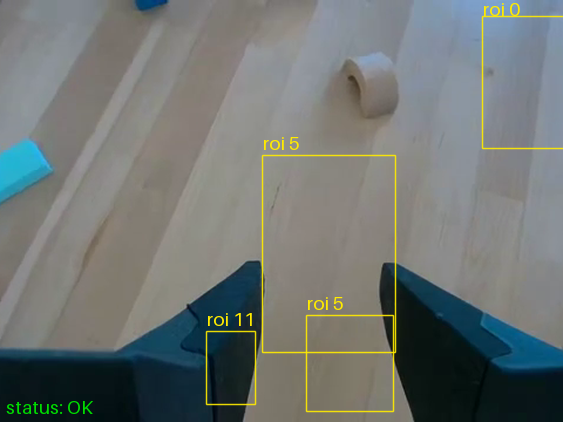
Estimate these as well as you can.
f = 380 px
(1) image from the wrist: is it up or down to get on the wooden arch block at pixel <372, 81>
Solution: Up.
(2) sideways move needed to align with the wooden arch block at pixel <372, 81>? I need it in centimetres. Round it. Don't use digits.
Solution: Six centimetres right.
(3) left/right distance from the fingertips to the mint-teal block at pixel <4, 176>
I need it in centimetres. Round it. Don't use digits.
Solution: Twenty-three centimetres left.
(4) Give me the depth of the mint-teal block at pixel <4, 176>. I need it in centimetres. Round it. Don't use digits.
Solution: Thirty centimetres.
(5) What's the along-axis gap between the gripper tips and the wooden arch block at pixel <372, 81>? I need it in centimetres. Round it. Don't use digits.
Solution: Twenty-six centimetres.
